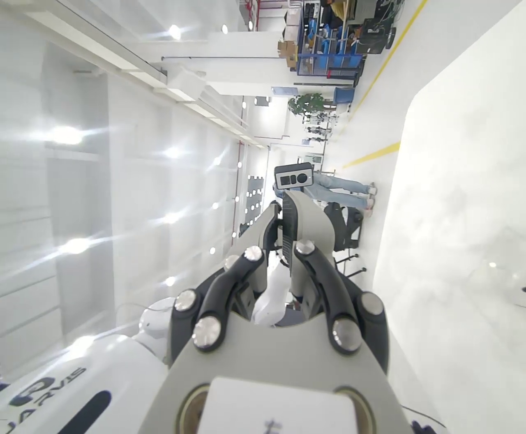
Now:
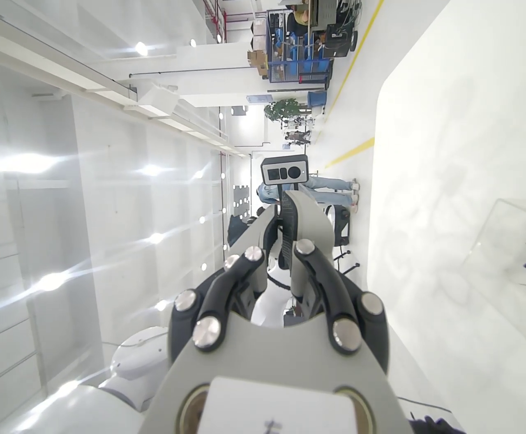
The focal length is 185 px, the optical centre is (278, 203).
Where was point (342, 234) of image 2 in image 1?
[353, 237]
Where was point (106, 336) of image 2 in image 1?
[119, 302]
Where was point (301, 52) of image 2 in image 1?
[333, 46]
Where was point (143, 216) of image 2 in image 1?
[161, 196]
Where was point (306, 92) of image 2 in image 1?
[333, 87]
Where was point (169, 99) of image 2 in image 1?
[196, 85]
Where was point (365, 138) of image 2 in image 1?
[388, 142]
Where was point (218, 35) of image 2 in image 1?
[250, 22]
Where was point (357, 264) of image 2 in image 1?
[364, 268]
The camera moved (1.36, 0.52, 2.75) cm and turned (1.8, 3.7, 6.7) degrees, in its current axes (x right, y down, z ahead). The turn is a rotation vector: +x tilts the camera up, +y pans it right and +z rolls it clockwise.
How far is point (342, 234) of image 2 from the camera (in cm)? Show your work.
In image 1: (353, 237)
Lens distortion: small
With the camera's turn undone = (353, 237) rotated by (-1.8, -3.7, -6.7) degrees = (344, 234)
Parallax in x = 344 - 342 = 2 px, too small to triangulate
Estimated depth ≈ 287.2 cm
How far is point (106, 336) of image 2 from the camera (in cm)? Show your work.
In image 1: (119, 302)
Lens distortion: small
With the camera's turn undone = (119, 302) rotated by (-1.8, -3.7, -6.7) degrees = (108, 336)
Parallax in x = 108 - 106 = 2 px, too small to triangulate
Estimated depth ≈ 416.7 cm
